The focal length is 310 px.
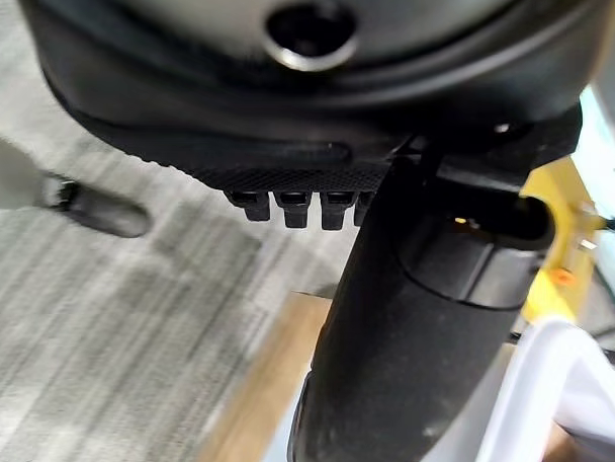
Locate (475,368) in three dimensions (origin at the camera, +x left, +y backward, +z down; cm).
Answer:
(-3.4, -6.0, 2.8)

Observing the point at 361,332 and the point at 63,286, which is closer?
the point at 361,332

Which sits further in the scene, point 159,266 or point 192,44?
point 159,266

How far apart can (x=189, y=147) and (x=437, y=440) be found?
87mm

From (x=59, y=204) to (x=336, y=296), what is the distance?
1.865 feet

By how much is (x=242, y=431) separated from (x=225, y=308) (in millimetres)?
203

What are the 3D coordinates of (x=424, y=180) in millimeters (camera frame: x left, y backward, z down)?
(-21, -55, -9)

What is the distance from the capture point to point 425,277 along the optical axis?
0.053m

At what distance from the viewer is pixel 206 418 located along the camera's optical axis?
53.2 centimetres

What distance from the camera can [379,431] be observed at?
0.223 ft

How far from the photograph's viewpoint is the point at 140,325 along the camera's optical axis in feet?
1.685

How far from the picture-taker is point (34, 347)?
464mm

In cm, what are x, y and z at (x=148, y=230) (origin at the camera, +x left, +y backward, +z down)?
(27.0, -53.5, 0.0)

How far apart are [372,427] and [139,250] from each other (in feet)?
1.787

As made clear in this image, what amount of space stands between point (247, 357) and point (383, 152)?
0.581 metres

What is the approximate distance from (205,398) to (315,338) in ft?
0.746

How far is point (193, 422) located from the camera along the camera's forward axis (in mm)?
524

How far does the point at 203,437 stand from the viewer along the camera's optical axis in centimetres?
52.8

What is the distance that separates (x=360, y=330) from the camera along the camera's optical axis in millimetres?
63

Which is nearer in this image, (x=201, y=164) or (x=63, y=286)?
(x=201, y=164)

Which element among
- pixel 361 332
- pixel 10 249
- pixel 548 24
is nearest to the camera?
pixel 548 24

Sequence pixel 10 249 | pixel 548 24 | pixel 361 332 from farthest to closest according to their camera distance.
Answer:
pixel 10 249
pixel 361 332
pixel 548 24

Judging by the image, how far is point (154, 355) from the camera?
51.5 cm
